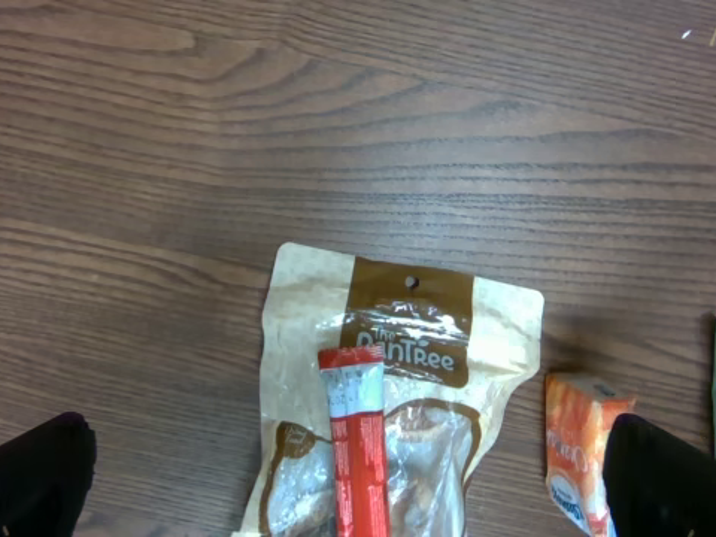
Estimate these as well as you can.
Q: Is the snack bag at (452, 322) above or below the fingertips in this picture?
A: above
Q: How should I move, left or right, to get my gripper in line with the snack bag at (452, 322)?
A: right
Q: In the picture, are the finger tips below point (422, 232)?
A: yes
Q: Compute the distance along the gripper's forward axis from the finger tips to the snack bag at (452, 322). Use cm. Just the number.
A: 15.5
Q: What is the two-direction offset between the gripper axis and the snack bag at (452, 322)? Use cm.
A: 6.0 right / 7.1 down
